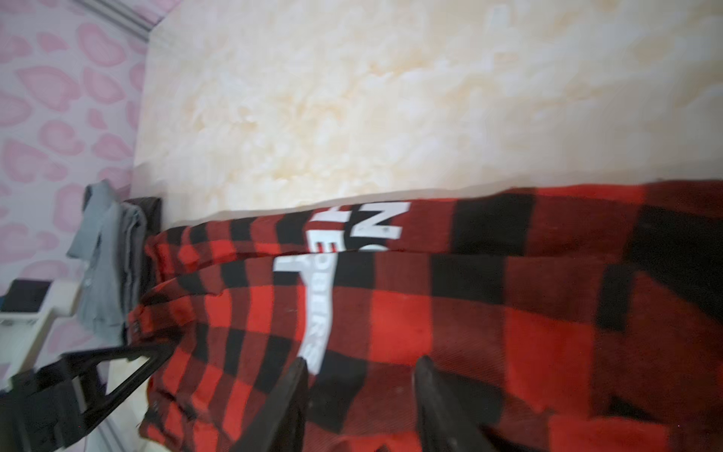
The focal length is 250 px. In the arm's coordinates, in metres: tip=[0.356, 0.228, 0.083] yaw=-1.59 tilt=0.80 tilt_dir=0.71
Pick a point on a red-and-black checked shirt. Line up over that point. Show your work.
Red-and-black checked shirt: pixel (555, 292)
Spot straight below the gripper: (413, 332)
Error right in the image ~ 0.065 m
Error up in the image ~ 0.024 m
Image right, in the arm's axes = (cos(yaw), sin(yaw)) = (cos(-1.59), sin(-1.59)) = (-0.019, -1.000)
Image up, in the arm's axes = (-sin(yaw), cos(yaw)) = (1.000, -0.019)
Move = error right * image right + error up * image up = 0.065 * (-0.019, -1.000) + 0.024 * (1.000, -0.019) = (0.023, -0.065) m
Target = tip + move = (0.356, 0.228) + (0.023, -0.065) = (0.379, 0.163) m
Distance to move = sqrt(0.023**2 + (-0.065)**2) = 0.069 m
Lined up before moving (within 0.02 m)? 0.069 >= 0.02, so no
